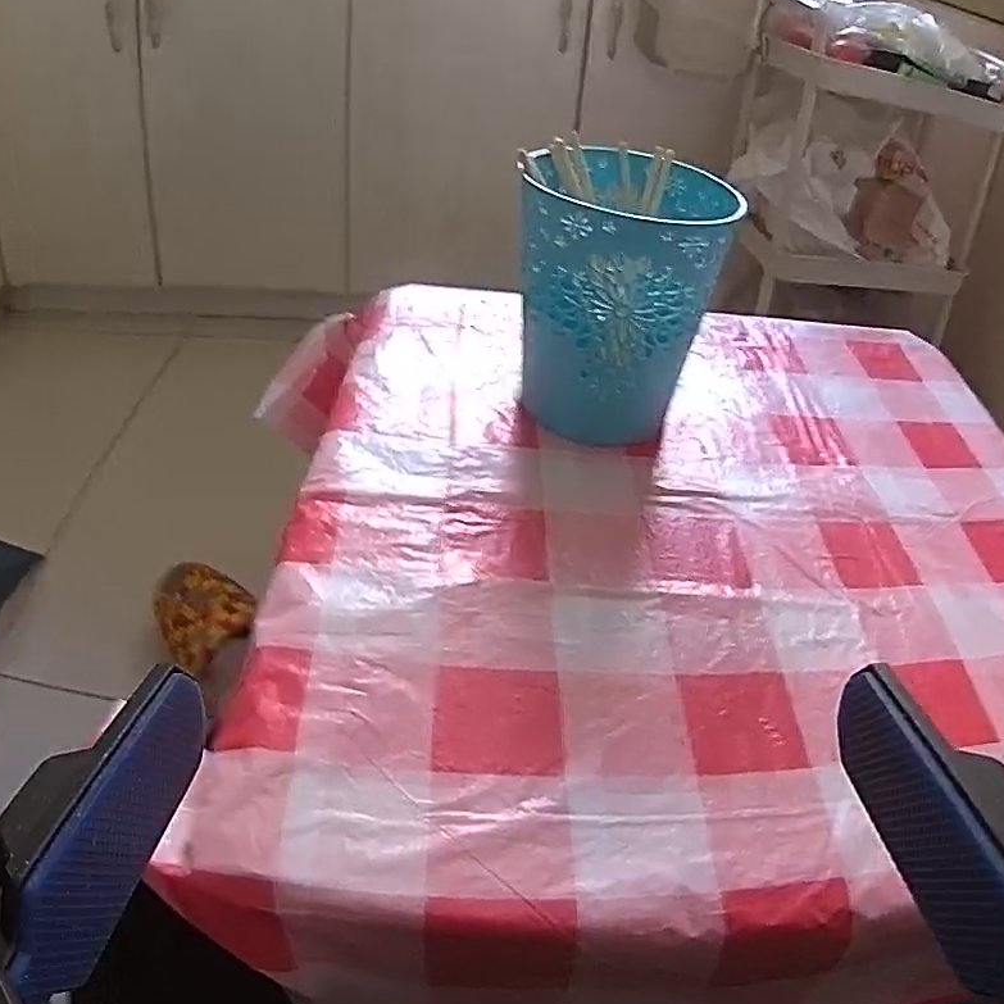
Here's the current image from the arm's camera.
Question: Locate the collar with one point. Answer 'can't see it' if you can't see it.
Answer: can't see it

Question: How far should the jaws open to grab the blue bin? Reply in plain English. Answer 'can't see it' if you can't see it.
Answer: About 4.5 inches across.

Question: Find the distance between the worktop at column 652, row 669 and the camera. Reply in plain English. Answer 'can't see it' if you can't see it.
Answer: Somewhere near 14.1 inches.

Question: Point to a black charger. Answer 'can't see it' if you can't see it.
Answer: can't see it

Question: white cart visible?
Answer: yes

